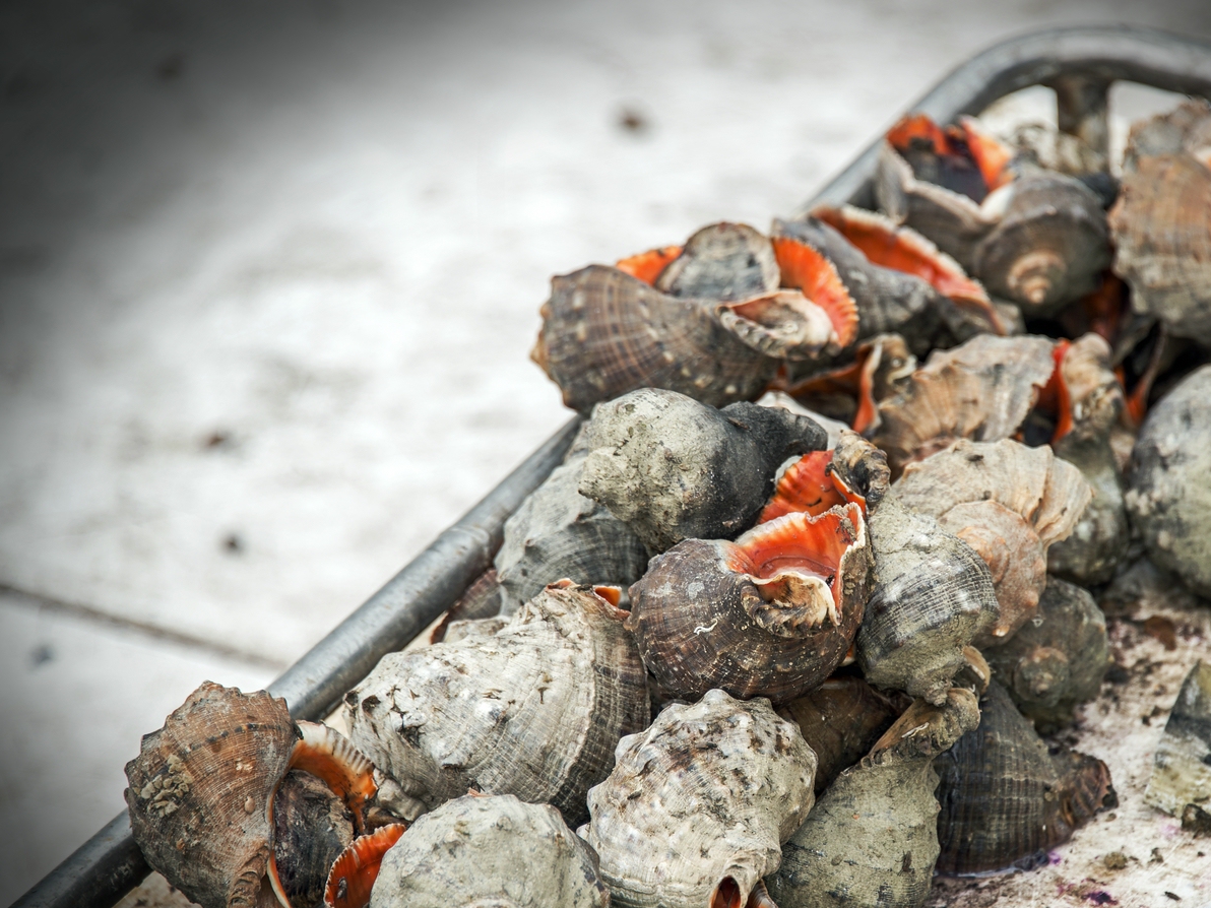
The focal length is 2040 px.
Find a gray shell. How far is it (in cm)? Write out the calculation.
Location: (508, 704)
Endpoints: (357, 743), (642, 671)
Apparent size = √((642 − 357)² + (743 − 671)²) = 294 px
Real size ≈ 8.9 cm
Distance = focal length × real size ÷ apparent size = 2040 × 8.9 ÷ 294 = 61.8 cm
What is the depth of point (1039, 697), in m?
0.693
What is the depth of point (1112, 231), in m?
0.790
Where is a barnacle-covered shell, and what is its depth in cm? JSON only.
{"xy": [219, 818], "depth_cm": 59.9}
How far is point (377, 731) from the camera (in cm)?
61.6
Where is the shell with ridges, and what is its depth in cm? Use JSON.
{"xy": [697, 812], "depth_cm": 58.1}
